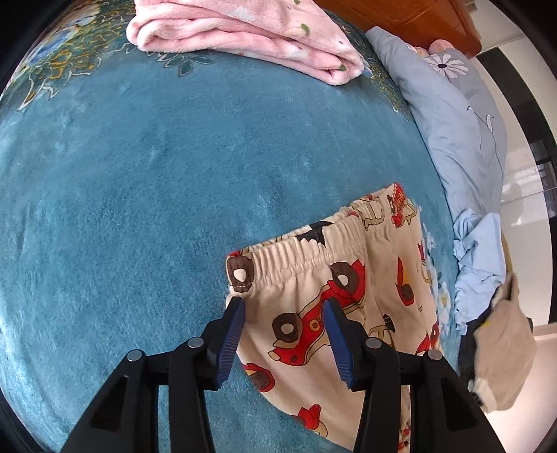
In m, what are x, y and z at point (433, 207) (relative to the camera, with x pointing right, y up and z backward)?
(0.267, 0.066, -0.302)

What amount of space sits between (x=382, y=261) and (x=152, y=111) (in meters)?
0.216

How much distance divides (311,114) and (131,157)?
0.554 ft

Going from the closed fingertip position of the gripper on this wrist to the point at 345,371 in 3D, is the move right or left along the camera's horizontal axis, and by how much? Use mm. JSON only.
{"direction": "right", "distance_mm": 25}

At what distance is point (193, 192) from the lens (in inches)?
4.60

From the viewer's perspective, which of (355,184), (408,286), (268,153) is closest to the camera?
(268,153)

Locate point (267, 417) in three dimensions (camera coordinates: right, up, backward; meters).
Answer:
(-0.009, -0.116, -0.109)

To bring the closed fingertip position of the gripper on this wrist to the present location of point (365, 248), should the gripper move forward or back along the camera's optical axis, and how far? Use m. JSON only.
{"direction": "forward", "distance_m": 0.030}

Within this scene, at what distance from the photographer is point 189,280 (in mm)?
108

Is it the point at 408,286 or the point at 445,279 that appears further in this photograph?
the point at 445,279

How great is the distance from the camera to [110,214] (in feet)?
0.293

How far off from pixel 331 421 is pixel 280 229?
14.6cm

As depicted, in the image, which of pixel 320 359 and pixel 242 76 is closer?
pixel 320 359

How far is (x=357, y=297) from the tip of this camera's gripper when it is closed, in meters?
0.057

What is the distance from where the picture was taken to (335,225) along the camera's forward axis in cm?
14.8

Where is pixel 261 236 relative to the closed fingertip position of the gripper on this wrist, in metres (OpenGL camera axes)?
(-0.012, 0.040, -0.005)

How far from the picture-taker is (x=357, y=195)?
191 millimetres

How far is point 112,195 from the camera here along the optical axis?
91 mm

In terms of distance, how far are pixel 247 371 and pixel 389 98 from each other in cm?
49.2

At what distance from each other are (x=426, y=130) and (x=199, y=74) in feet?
1.518

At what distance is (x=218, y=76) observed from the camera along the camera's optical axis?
0.139 meters

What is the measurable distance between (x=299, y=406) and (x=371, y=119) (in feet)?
1.114

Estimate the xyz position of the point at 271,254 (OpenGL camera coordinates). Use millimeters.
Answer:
(-6, -6, -128)

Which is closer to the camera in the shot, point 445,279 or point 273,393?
point 273,393

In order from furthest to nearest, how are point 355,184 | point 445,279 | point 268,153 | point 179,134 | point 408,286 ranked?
point 445,279, point 355,184, point 408,286, point 268,153, point 179,134

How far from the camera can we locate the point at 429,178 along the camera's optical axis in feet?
1.045

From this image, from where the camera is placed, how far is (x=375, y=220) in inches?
6.98
